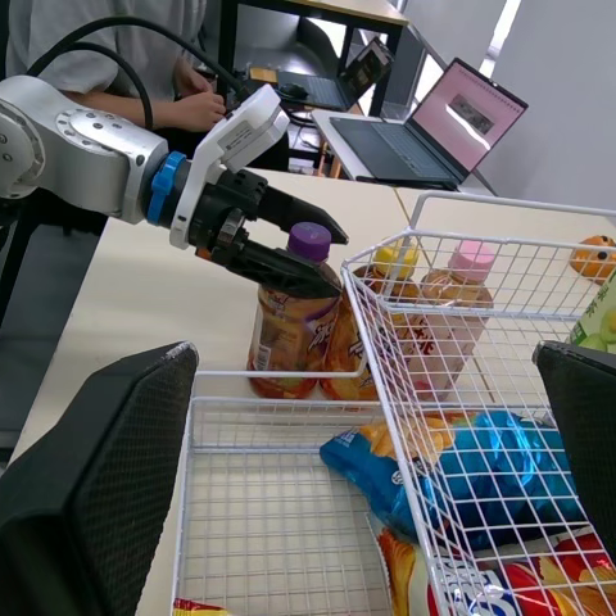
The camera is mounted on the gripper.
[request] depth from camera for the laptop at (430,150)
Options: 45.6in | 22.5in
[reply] 45.6in
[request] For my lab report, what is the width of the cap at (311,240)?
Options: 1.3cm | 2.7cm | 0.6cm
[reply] 2.7cm
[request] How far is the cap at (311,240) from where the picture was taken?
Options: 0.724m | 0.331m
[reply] 0.331m
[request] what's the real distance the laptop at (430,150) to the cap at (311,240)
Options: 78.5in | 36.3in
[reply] 36.3in
